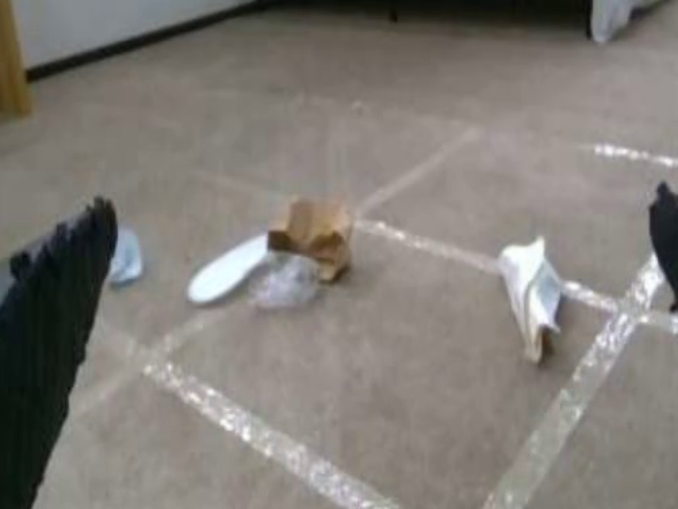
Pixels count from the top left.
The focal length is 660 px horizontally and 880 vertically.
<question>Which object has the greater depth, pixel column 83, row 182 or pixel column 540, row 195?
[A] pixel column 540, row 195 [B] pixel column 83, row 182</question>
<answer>[B] pixel column 83, row 182</answer>
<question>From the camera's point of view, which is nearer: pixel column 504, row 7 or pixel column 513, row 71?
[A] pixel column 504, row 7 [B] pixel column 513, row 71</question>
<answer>[B] pixel column 513, row 71</answer>
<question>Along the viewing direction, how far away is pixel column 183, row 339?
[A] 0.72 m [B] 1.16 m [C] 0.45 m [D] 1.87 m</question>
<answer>[B] 1.16 m</answer>
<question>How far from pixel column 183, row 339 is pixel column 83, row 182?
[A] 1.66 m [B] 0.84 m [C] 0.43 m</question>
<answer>[B] 0.84 m</answer>
